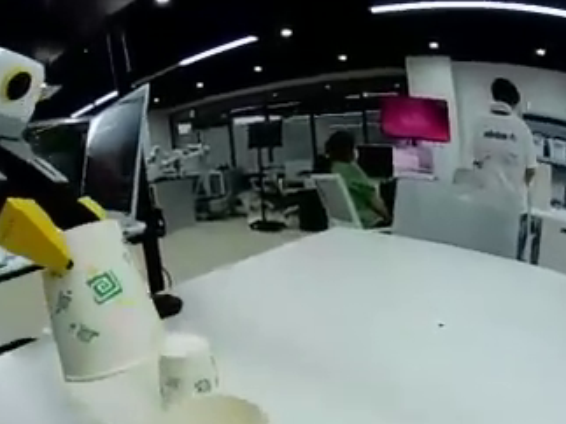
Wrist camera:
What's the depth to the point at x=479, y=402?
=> 35.9 centimeters
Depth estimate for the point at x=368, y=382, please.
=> 40.6 centimeters
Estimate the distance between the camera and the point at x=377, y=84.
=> 512.8 centimeters
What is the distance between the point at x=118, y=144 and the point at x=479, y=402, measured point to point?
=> 70.9 centimeters
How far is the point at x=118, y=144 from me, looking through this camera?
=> 65.0 centimeters
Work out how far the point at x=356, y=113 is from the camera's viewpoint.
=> 527.1 centimeters
